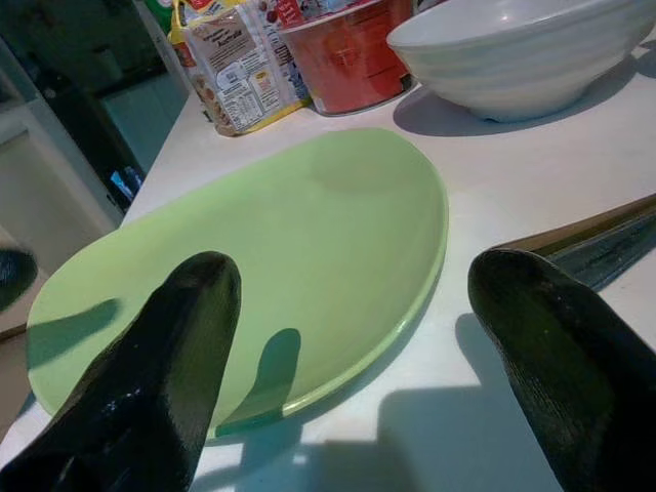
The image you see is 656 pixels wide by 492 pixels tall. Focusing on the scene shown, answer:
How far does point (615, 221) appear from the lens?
0.505 ft

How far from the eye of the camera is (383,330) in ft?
0.46

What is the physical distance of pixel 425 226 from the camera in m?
0.18

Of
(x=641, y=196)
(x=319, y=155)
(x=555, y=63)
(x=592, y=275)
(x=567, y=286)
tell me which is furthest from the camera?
(x=319, y=155)

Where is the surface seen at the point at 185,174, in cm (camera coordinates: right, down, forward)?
(-13.8, -6.6, 40.4)

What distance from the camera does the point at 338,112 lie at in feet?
1.27

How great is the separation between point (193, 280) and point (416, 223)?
0.412 feet

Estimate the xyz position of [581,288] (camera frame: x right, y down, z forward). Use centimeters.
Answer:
(4.7, 0.8, 7.7)

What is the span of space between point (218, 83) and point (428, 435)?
0.39m

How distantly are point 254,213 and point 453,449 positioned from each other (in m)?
0.19

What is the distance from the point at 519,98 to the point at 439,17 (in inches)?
4.64

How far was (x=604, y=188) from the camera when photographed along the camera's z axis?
0.587 ft

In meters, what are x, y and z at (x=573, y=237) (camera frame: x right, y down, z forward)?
(0.094, -0.002, 0.157)

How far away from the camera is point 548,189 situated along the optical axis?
19.2 centimetres

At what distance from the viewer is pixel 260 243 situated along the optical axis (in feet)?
0.77

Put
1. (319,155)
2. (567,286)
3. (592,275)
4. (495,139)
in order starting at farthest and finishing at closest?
(319,155) → (495,139) → (592,275) → (567,286)

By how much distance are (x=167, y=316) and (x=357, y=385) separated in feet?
0.28

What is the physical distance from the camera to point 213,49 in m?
0.40

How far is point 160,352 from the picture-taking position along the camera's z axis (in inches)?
2.53

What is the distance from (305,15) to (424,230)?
343 millimetres

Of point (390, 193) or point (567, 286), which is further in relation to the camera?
point (390, 193)

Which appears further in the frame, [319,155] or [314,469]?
[319,155]
